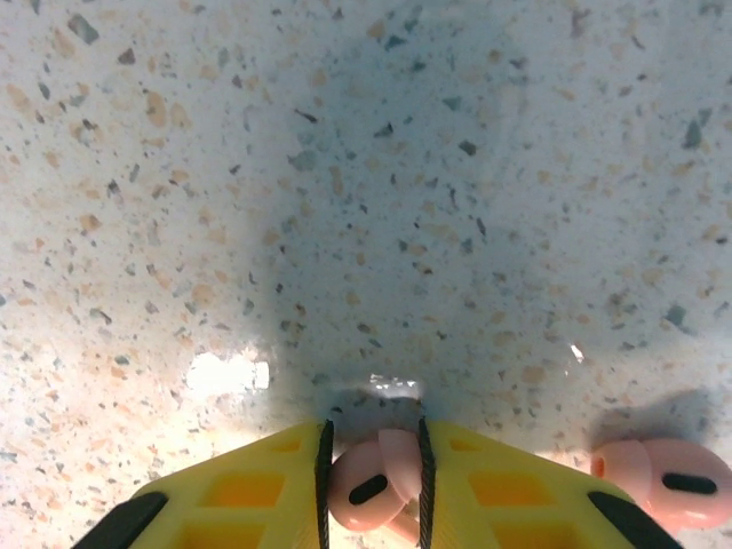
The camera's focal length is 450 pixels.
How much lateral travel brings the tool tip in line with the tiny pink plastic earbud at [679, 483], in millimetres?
From here, 54 mm to the right.
